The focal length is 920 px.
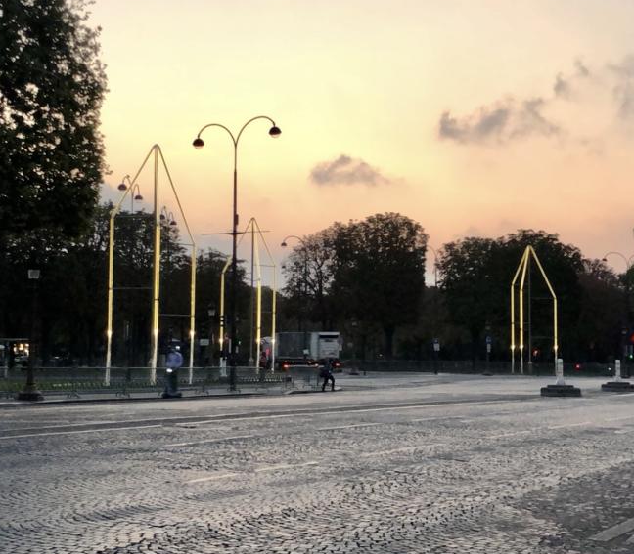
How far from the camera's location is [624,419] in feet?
72.7

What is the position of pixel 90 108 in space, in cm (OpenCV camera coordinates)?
(-803, -597, 3262)

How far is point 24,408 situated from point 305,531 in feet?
60.8

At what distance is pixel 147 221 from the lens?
225ft

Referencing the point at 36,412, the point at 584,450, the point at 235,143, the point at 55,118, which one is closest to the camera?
the point at 584,450

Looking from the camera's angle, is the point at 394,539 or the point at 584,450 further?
the point at 584,450

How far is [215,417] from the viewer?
20270 mm

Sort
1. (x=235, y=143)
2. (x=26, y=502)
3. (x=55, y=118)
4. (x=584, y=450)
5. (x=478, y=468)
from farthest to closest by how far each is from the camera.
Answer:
(x=235, y=143)
(x=55, y=118)
(x=584, y=450)
(x=478, y=468)
(x=26, y=502)

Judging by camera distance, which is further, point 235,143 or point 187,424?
point 235,143

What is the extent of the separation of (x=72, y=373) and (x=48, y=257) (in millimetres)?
37065

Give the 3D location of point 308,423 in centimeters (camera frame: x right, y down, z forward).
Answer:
(-17, 302, 1887)

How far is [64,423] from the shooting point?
1821cm

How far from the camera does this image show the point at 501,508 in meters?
8.95

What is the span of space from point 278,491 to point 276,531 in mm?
2086

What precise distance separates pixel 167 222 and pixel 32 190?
3993cm

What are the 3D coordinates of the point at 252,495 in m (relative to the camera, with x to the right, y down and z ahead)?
(-0.65, 2.24, 9.37)

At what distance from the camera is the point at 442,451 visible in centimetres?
1381

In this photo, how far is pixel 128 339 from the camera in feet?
262

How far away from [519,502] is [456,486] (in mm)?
1155

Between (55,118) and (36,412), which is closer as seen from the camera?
(36,412)

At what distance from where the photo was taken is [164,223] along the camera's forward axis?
70.4 metres

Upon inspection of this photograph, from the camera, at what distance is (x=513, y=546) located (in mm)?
7147

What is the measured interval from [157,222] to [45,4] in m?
10.5
